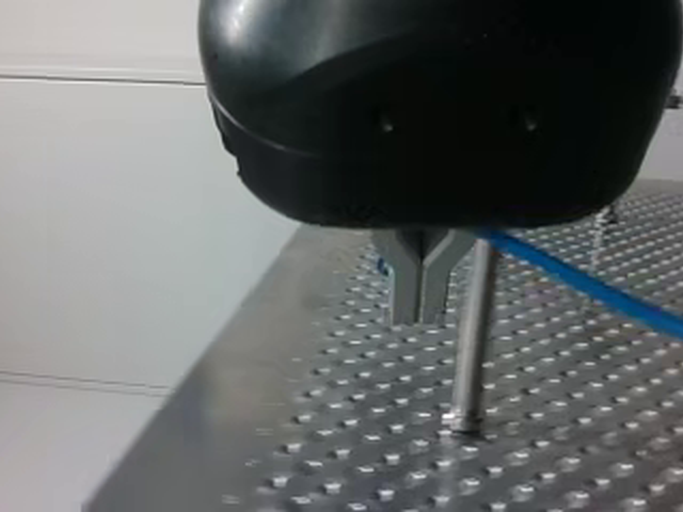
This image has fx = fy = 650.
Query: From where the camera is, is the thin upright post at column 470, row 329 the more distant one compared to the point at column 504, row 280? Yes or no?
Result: no
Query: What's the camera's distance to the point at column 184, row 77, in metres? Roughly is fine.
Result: The depth of the point at column 184, row 77 is 1.20 metres.
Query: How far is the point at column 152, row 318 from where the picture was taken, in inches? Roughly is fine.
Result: The distance from the camera to the point at column 152, row 318 is 55 inches.
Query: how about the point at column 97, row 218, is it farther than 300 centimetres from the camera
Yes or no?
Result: no
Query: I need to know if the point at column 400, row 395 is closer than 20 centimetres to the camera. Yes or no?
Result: no
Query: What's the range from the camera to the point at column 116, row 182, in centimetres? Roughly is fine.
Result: Looking through the camera, the point at column 116, row 182 is about 129 centimetres away.
